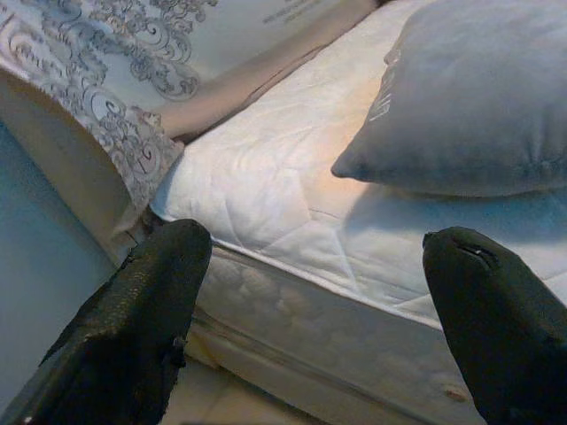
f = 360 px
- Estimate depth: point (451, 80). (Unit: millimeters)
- 312 mm
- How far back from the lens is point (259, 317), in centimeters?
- 56.3 cm
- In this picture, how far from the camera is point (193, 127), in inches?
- 26.2 in
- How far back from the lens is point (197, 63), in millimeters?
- 692 mm
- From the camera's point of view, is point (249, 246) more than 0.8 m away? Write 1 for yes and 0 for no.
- 0
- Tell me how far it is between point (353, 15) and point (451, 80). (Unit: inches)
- 33.4 in
